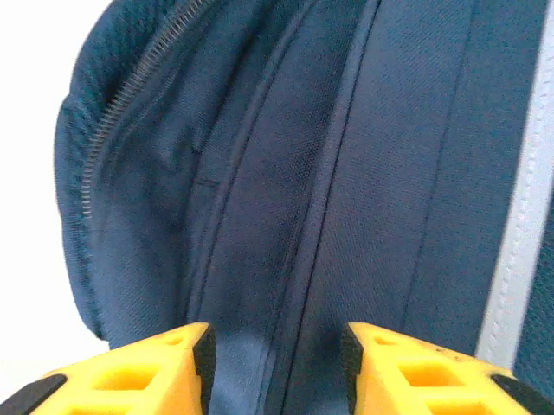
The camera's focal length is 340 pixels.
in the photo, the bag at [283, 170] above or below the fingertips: above
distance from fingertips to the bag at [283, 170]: 0.052 metres
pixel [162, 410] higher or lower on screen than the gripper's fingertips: lower
